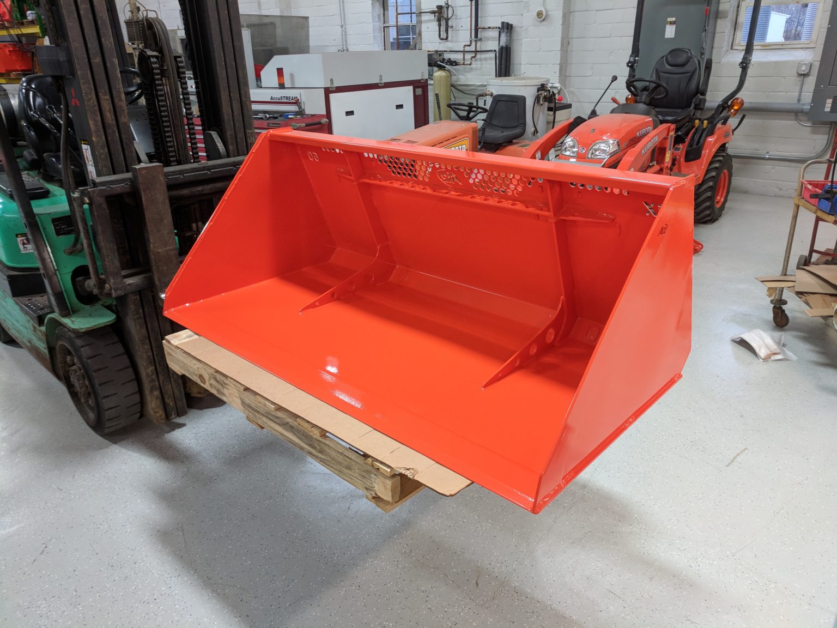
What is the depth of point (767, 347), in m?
3.373
